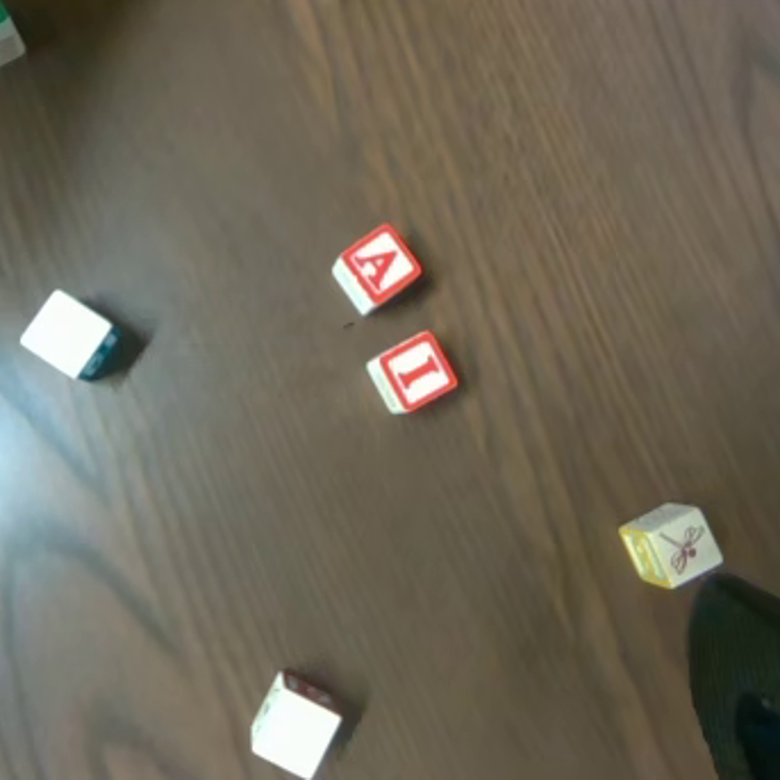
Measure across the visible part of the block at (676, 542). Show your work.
Physical span ≈ 3.9 cm
Opposite edges: (636, 563), (709, 526)
Span in the image = √((709 - 636)² + (563 - 526)²) = 82 px
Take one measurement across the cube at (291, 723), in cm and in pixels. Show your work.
Physical span ≈ 3.3 cm
Opposite edges: (262, 708), (329, 742)
Span in the image = √((329 - 262)² + (742 - 708)²) = 75 px
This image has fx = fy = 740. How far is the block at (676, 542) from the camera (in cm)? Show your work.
Depth = focal length · physical span / span in the image = 740 · 3.9 / 82 = 35.2 cm
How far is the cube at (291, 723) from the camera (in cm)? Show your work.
Depth = focal length · physical span / span in the image = 740 · 3.3 / 75 = 32.6 cm
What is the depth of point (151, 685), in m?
0.350
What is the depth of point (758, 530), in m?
0.393
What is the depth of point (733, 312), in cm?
40.5
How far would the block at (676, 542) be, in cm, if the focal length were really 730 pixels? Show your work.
Depth = focal length · physical span / span in the image = 730 · 3.9 / 82 = 34.7 cm
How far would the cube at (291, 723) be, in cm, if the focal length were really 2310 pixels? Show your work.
Depth = focal length · physical span / span in the image = 2310 · 3.3 / 75 = 101.6 cm
